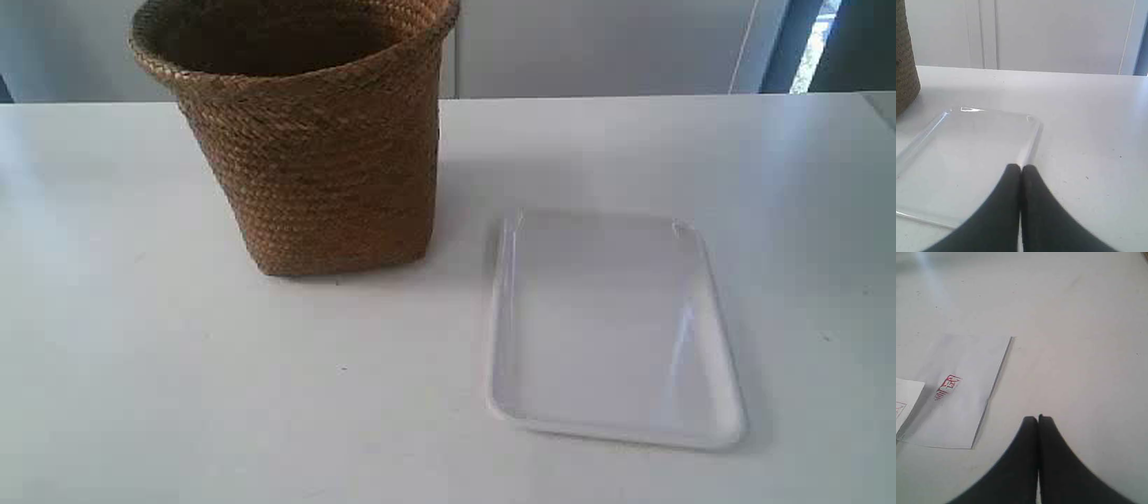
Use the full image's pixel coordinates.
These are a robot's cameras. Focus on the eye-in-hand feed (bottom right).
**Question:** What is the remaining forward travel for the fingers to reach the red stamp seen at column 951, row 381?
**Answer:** Roughly 16.4 cm.

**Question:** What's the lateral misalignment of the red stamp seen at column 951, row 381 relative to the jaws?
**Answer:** It's 9.3 cm to the left.

